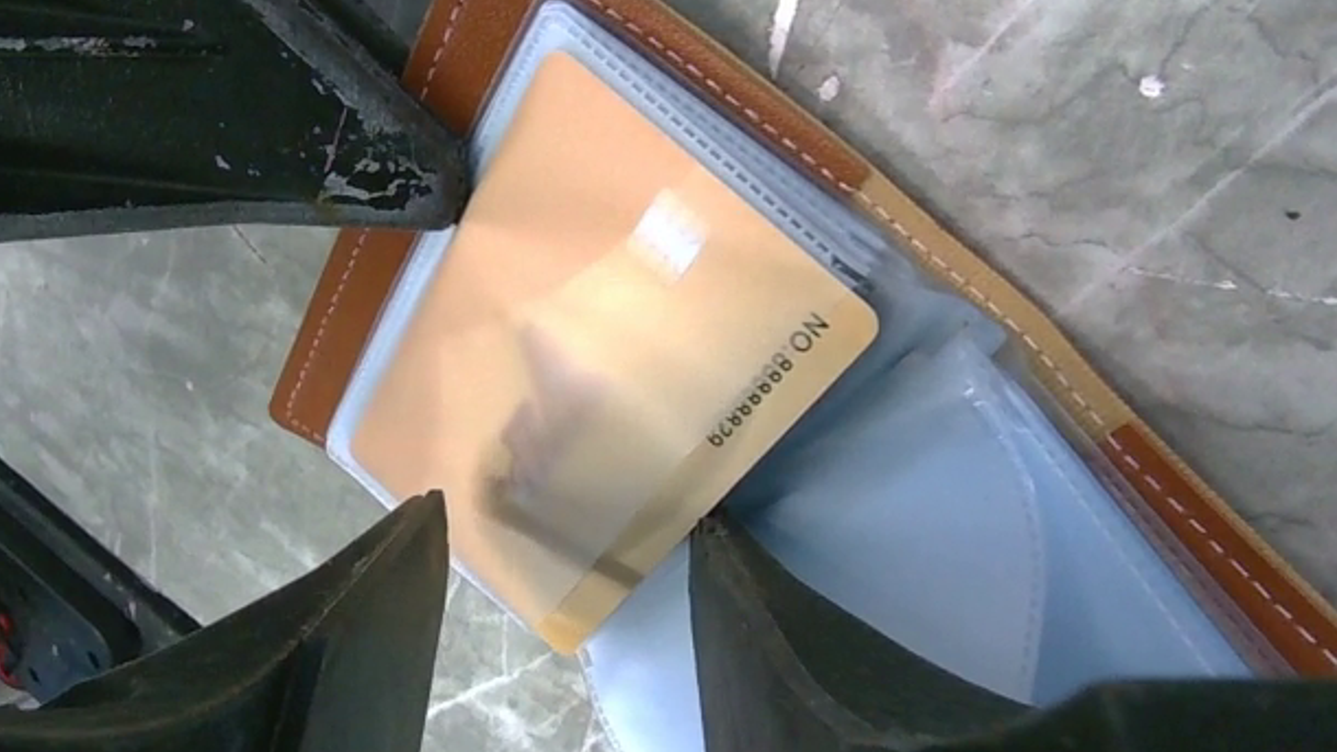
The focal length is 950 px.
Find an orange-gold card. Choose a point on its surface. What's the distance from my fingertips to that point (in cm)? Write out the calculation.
Where the fingertips would meet: pixel (563, 518), depth ≈ 14.9 cm
Orange-gold card: pixel (632, 336), depth ≈ 12.9 cm
Ahead = object depth − fingertip depth = 12.9 − 14.9 = -2.0 cm
Right of the fingertips ≈ 1.0 cm
Down from the fingertips ≈ -2.7 cm
Distance = √(ahead² + right² + down²) = √((-2.0)² + 1.0² + (-2.7)²) = 3.5 cm
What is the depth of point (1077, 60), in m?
0.105
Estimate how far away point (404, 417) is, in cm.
15.8
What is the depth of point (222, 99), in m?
0.119
